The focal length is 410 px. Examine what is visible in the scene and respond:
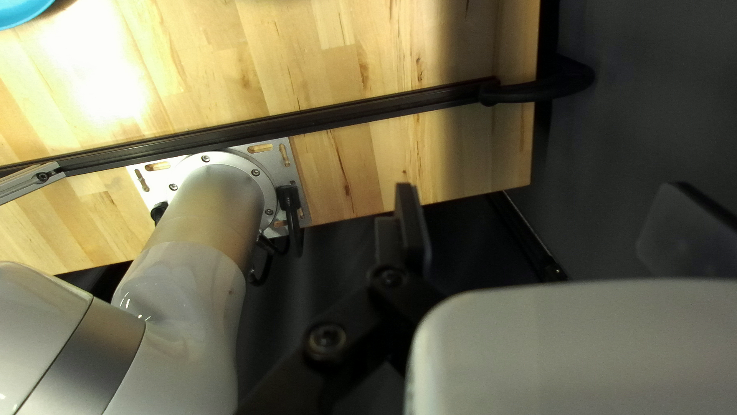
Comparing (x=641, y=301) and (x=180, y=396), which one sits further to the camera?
(x=180, y=396)

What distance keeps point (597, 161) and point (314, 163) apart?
344 mm

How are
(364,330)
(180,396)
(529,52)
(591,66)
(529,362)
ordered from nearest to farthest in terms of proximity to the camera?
(529,362) < (364,330) < (180,396) < (529,52) < (591,66)

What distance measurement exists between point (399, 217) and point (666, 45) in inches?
15.07

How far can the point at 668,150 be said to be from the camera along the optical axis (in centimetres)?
38.9

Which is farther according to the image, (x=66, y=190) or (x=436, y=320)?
(x=66, y=190)

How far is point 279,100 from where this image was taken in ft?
1.44

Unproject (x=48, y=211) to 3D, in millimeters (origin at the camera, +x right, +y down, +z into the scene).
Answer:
(-379, 6, 488)

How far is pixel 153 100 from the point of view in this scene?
429mm

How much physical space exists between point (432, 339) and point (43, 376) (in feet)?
0.77

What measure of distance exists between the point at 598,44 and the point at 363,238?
1.509 ft

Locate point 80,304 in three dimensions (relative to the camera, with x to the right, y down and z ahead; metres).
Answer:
(-0.162, 0.056, 0.232)

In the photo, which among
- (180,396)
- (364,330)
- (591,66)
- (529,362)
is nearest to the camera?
(529,362)

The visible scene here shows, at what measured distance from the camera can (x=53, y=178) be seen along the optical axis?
17.15 inches

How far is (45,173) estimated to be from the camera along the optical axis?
1.411 ft

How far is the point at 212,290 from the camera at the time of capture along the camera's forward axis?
31.0 cm

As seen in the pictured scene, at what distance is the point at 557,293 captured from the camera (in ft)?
0.25

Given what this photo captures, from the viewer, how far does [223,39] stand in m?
0.40

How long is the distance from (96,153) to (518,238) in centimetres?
64.3

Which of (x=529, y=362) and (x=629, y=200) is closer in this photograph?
(x=529, y=362)

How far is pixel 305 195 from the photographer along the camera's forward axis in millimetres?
502

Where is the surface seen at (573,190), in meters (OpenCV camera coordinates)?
(0.287, -0.022, 0.560)

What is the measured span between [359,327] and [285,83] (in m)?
0.38
